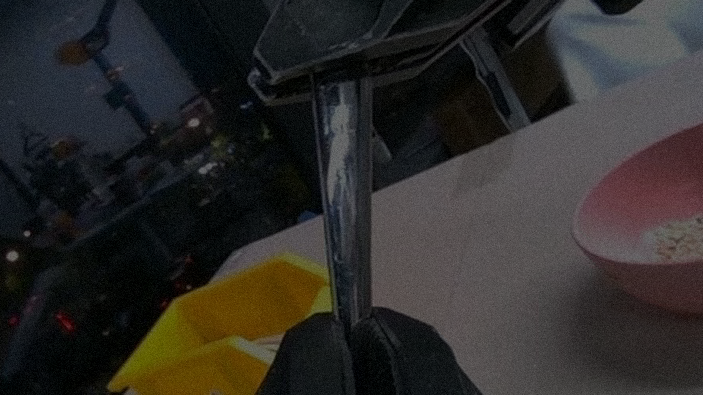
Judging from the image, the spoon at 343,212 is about 4 cm long.
